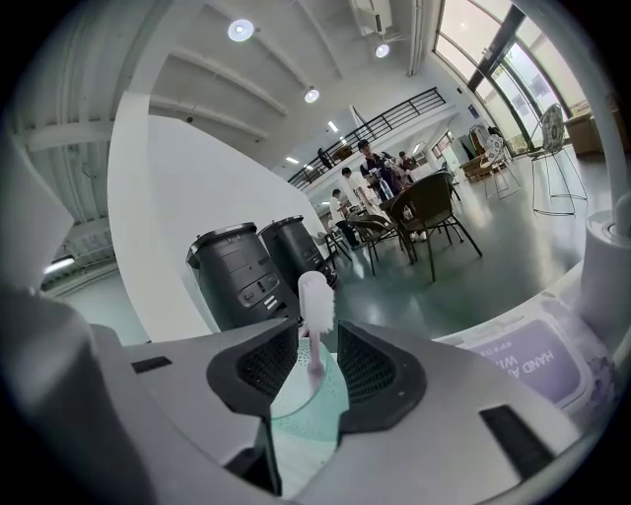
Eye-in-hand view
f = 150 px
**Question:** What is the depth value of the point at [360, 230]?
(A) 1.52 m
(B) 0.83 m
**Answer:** A

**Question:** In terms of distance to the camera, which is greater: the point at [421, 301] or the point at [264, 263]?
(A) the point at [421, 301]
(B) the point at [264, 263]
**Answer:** B

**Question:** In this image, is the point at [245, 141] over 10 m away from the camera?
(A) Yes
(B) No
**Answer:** B

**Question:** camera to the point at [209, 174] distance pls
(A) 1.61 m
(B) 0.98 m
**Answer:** A

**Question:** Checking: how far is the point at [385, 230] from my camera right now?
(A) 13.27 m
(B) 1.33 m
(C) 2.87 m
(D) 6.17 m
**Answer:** B

